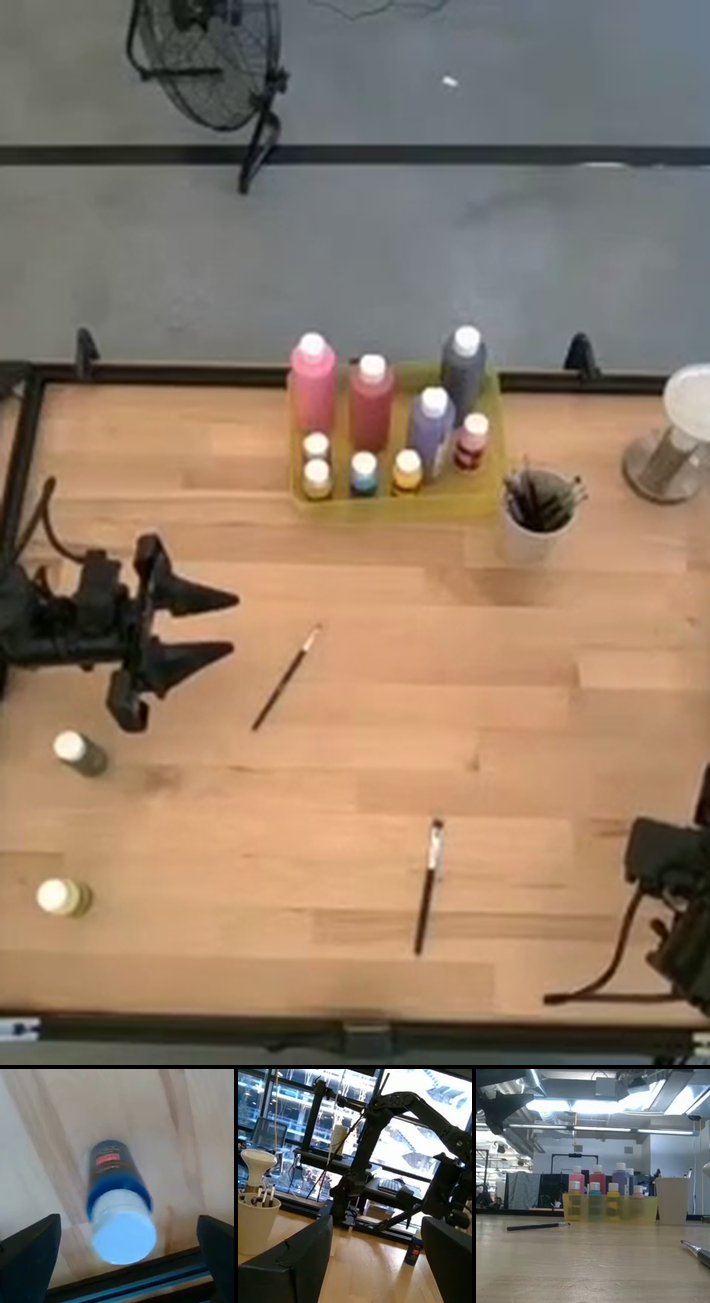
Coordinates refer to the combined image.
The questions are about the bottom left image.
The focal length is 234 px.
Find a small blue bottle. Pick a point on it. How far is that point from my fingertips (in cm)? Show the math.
Where the fingertips would meet: at (132, 1224), depth ≈ 10.9 cm
Small blue bottle: at (118, 1202), depth ≈ 9.7 cm
Ahead = object depth − fingertip depth = 9.7 − 10.9 = -1.2 cm
Right of the fingertips ≈ -0.7 cm
Down from the fingertips ≈ -1.1 cm
Distance = √(ahead² + right² + down²) = √((-1.2)² + (-0.7)² + (-1.1)²) = 1.8 cm
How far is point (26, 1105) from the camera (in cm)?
16.2
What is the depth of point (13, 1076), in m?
0.154
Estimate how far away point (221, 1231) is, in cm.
8.8
